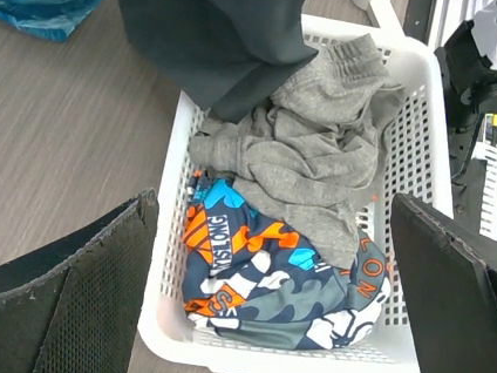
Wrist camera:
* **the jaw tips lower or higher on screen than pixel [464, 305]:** Higher.
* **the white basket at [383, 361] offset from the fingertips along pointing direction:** 2 centimeters.
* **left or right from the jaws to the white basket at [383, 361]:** Right.
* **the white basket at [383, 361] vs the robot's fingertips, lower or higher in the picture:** Lower.
